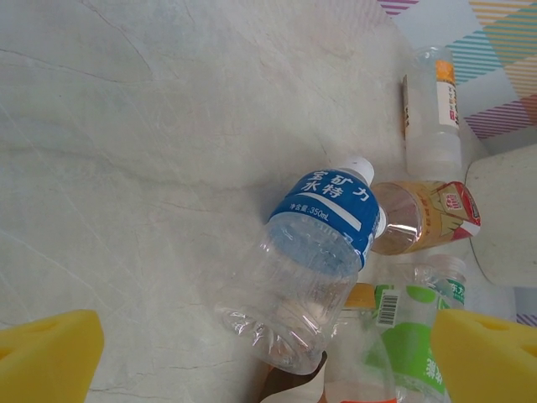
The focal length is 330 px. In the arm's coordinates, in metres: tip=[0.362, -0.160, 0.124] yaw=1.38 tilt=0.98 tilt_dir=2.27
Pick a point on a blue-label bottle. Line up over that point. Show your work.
Blue-label bottle: at (323, 253)
Where the gripper would land: (126, 310)
Error right in the picture ≈ 0.089 m
Error up in the picture ≈ 0.029 m
Picture right, in the arm's axes = (cos(yaw), sin(yaw)) = (cos(1.38), sin(1.38)) = (0.190, 0.982)
Picture up, in the arm's axes = (-sin(yaw), cos(yaw)) = (-0.982, 0.190)
Move = error right × picture right + error up × picture up = 0.089 × (0.190, 0.982) + 0.029 × (-0.982, 0.190) = (-0.012, 0.093) m
Goal = tip + move = (0.362, -0.160) + (-0.012, 0.093) = (0.350, -0.067) m
Length of the move = √((-0.012)² + 0.093²) = 0.094 m
Lined up already (within 0.02 m)? 0.094 ≥ 0.02, so no
